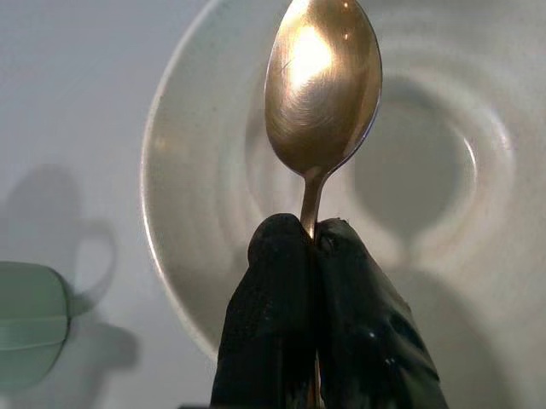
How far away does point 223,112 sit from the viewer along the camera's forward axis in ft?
0.48

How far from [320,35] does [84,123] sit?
0.633ft

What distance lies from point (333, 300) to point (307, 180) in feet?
0.16

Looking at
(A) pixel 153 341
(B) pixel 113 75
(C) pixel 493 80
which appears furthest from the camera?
(B) pixel 113 75

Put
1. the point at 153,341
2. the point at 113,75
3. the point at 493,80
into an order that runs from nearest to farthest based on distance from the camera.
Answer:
1. the point at 493,80
2. the point at 153,341
3. the point at 113,75

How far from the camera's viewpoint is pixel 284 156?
111mm

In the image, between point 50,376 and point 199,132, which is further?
point 50,376

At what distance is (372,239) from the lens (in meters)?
0.14

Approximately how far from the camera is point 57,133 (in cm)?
24.3

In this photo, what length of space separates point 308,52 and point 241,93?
49mm

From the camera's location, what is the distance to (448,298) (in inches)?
4.99

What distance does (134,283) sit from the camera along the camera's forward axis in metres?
0.19

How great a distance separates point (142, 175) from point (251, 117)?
53 mm

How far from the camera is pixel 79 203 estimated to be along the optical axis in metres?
0.22

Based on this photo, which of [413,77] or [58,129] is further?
[58,129]

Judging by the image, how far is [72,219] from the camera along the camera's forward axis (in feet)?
0.71

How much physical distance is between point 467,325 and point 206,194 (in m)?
0.11

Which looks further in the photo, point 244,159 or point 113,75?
point 113,75

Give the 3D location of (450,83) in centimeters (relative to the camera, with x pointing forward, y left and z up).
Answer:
(13.7, -6.8, 4.8)

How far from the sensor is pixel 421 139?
140mm

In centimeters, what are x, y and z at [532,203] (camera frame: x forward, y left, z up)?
(12.2, -9.0, 0.0)

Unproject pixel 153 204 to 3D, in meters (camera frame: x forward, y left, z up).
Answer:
(0.123, 0.043, 0.000)

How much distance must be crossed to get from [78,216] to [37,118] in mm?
97
